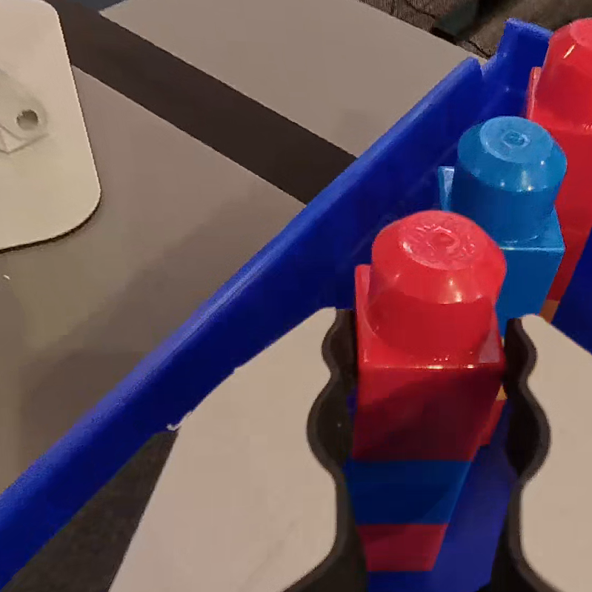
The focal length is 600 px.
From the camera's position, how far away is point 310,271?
183 millimetres

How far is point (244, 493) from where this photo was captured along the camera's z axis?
8.1 centimetres

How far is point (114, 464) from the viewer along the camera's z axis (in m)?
0.145

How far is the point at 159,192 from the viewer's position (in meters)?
0.344

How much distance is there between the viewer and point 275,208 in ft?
1.085

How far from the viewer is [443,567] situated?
0.200 m
